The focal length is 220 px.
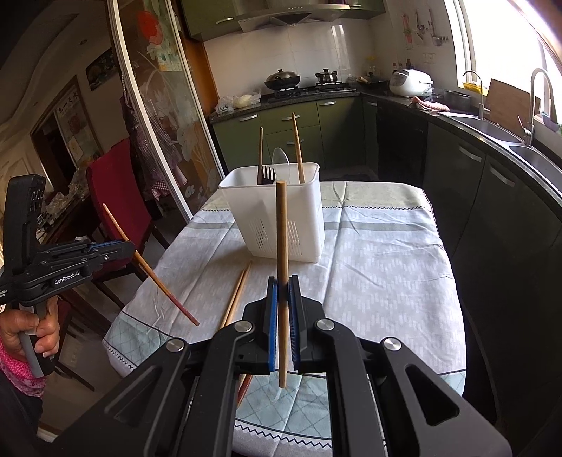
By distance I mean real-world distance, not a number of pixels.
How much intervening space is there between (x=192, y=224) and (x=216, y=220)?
74mm

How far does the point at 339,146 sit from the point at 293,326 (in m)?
1.920

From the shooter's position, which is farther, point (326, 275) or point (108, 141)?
point (108, 141)

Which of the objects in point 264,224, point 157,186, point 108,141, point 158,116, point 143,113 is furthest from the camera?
point 108,141

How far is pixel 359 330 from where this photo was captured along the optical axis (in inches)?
10.14

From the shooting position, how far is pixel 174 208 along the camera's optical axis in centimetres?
214.2

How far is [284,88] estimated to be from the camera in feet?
5.255

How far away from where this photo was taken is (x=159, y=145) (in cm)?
89.3

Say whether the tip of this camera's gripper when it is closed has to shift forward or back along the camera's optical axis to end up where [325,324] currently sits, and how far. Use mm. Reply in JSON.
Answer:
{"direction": "back", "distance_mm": 49}

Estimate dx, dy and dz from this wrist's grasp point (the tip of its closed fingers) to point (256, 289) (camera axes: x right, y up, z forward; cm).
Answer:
(-3.8, -5.9, 22.0)

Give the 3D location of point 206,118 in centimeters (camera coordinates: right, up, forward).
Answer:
(-60.0, 94.0, 155.1)

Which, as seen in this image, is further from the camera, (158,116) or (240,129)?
(240,129)

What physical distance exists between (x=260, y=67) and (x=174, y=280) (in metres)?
2.137

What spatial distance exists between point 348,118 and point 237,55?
1.264 m

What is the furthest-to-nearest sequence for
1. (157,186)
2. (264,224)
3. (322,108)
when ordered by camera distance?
(322,108), (157,186), (264,224)

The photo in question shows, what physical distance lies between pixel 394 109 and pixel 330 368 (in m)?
1.427

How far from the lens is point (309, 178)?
11.83 inches

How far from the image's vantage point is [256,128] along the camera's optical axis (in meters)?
1.624

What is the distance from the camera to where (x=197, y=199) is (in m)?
1.242

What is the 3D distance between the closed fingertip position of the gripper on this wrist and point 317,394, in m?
0.183

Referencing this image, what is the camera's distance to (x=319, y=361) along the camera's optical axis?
0.067m

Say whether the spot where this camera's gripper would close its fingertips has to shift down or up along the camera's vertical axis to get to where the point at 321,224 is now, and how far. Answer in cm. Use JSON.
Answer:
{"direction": "up", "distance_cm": 4.9}

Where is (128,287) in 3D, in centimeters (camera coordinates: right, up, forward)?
(-123.9, -45.3, 143.2)

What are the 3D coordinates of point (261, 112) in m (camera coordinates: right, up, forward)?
(-0.137, 0.952, 1.535)

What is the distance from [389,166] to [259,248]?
1.399m

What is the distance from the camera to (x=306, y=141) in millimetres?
1721

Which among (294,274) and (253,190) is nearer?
(253,190)
